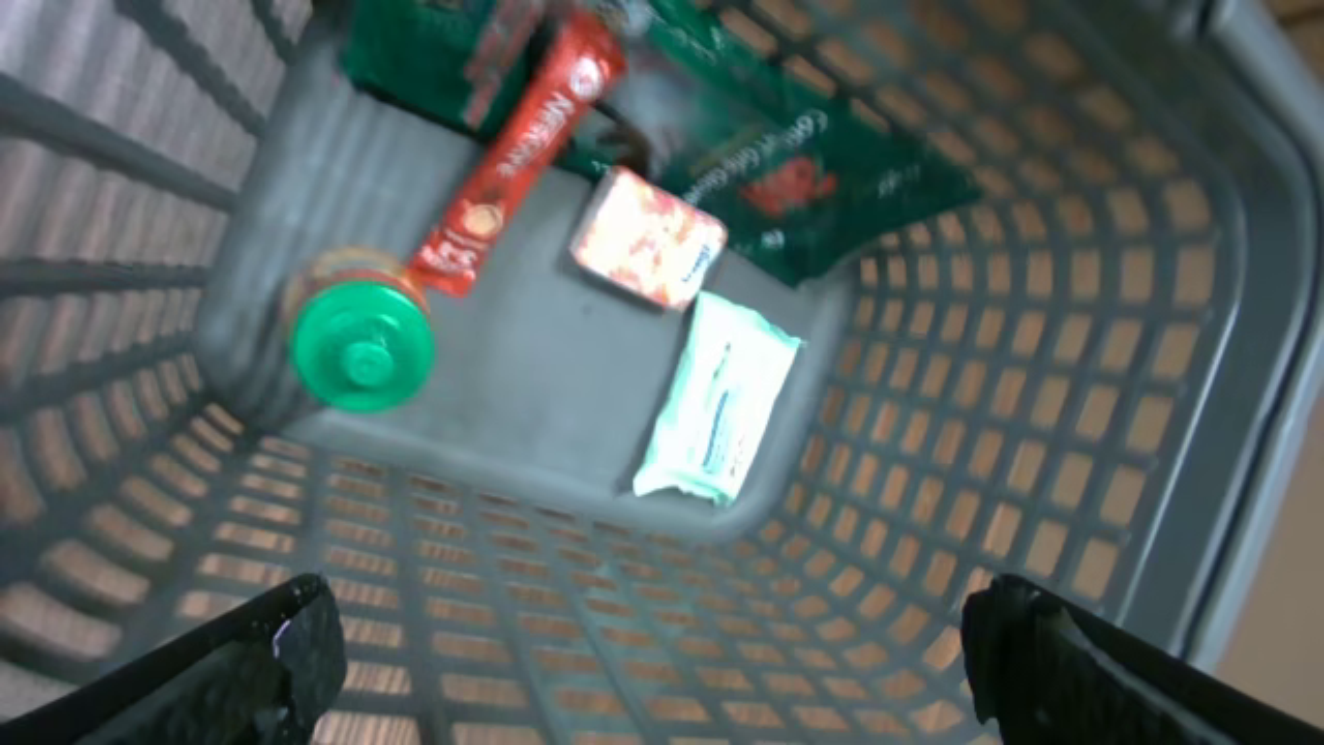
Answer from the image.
What would you say the width of the orange packet @ column 646, row 236 is?
[A] 0.163 metres
[B] 0.075 metres
[C] 0.357 metres
=> [B] 0.075 metres
how long is the pale sachet @ column 712, row 398
[A] 0.067 metres
[B] 0.037 metres
[C] 0.021 metres
[D] 0.119 metres
=> [D] 0.119 metres
How far does the camera sit from the basket @ column 1076, row 311?
[A] 0.334 metres
[B] 0.072 metres
[C] 0.034 metres
[D] 0.156 metres
=> [A] 0.334 metres
Tell me which of the pale sachet @ column 712, row 398 and the red tube @ column 514, row 168 is more distant from the lens.
[A] the red tube
[B] the pale sachet
=> [B] the pale sachet
Tell me the distance from the camera to the dark green pouch @ column 830, row 176.
[A] 0.198 metres
[B] 0.341 metres
[C] 0.115 metres
=> [B] 0.341 metres
